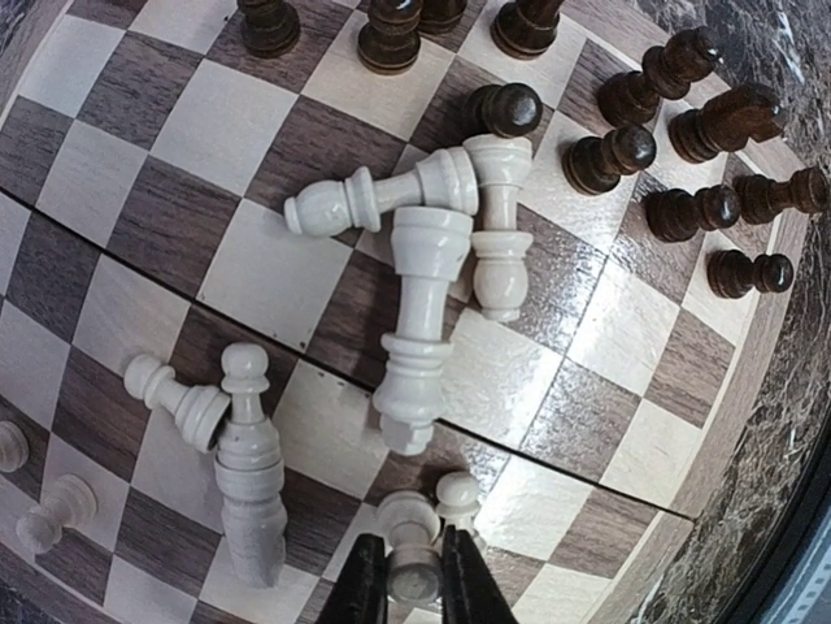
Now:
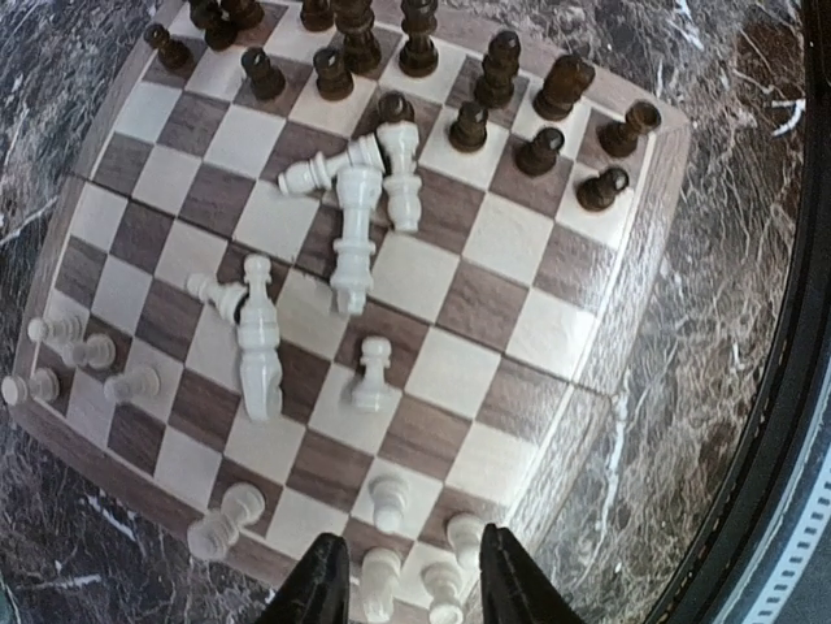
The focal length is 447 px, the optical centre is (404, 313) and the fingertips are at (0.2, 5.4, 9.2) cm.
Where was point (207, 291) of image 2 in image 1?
[159, 396]
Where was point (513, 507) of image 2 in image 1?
out of view
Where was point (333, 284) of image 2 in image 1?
[378, 404]
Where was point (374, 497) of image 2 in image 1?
out of view
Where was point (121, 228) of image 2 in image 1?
[21, 258]
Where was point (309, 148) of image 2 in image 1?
[336, 151]
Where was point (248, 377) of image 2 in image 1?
[237, 536]
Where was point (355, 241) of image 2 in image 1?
[423, 342]
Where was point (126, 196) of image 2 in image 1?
[28, 206]
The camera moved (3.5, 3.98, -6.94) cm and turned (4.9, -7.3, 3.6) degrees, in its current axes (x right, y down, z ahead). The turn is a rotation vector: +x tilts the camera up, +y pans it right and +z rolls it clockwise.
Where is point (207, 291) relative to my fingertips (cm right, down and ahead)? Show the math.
In image 1: (159, 396)
Lens distortion: noticeable, but triangulation still works here
Without the rotation = (159, 396) rotated by (-4.9, 7.3, -3.6) degrees = (231, 443)
Shift in y = 443 - 291 = 152 px
Pixels from centre = 443 - 313 = 130 px
Depth = (focal length * move down - pixels from centre * move ahead) / shift = (447 * 3.98 - 130 * (-6.94)) / 152 = (1779.06 - (-902.2)) / 152 = 2681.26 / 152 = 17.6 cm
Right of the camera: about -8.3 cm
Down from the camera: about -0.9 cm
Offset = (right, down, depth) - fingertips = (-8.3, -0.9, 17.6) - (0.2, 5.4, 9.2) = (-8.5, -6.3, 8.4) cm
Between the fingers? no
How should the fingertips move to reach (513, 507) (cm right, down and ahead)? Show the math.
In image 1: out of view, so can't triangulate
Depth: about 17.3 cm
Right of the camera: about 4.6 cm
Down from the camera: about 8.2 cm
Offset = (right, down, depth) - fingertips = (4.6, 8.2, 17.3) - (0.2, 5.4, 9.2) = (4.4, 2.8, 8.1) cm
Between the fingers? no
